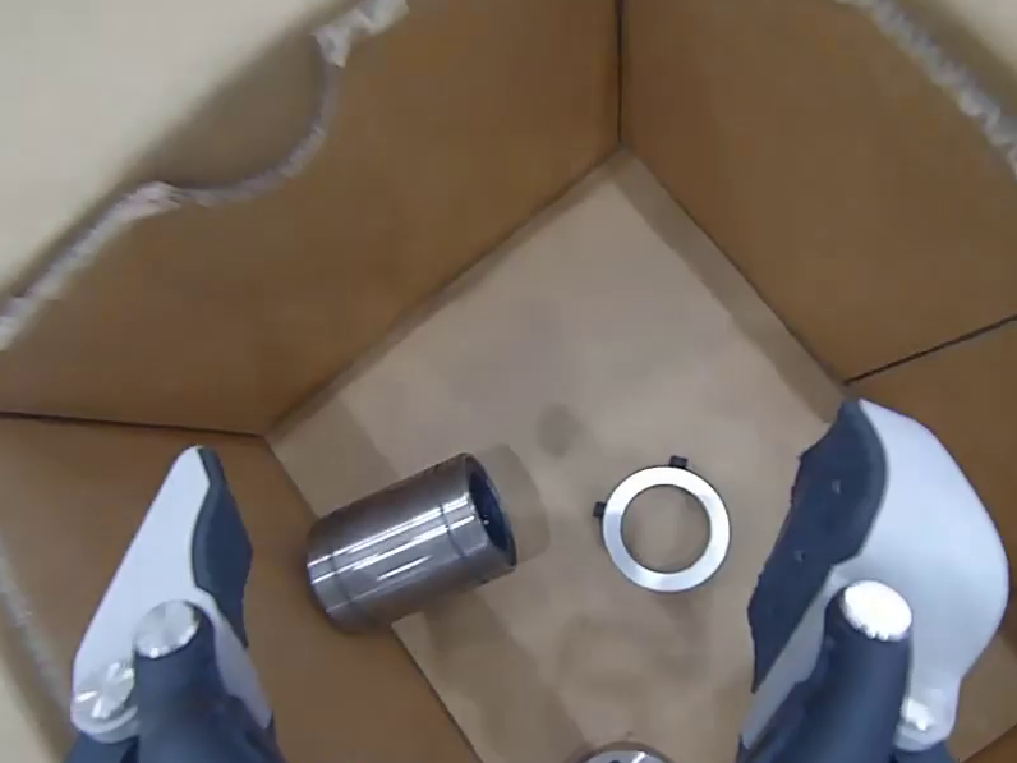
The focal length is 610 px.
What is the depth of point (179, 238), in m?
0.153
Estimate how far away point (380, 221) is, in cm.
20.2
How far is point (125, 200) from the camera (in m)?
0.137
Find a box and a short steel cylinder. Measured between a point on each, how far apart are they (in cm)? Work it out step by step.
Box: at (818, 87), depth ~ 14.9 cm
Short steel cylinder: at (410, 547), depth ~ 22.2 cm
Gap across the image ~ 17.6 cm
Depth gap = 22.2 - 14.9 = 7.3 cm
Total distance = sqrt(gap across the image**2 + depth gap**2) = sqrt(17.6**2 + 7.3**2) = 19.1 cm
